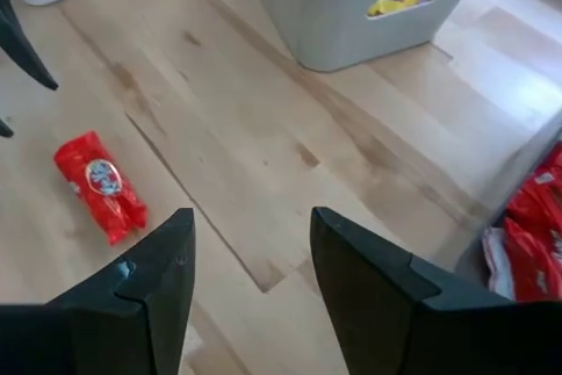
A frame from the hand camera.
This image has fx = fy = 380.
* **true width of the red candy bar wrapper at x=83, y=159 (centimetres):** 3.0
* **lens-to-red candy bar wrapper at x=83, y=159 distance (centimetres):** 26.0
* **true distance the white bin at x=333, y=36 to the red candy bar wrapper at x=83, y=159 (centimetres):** 19.2
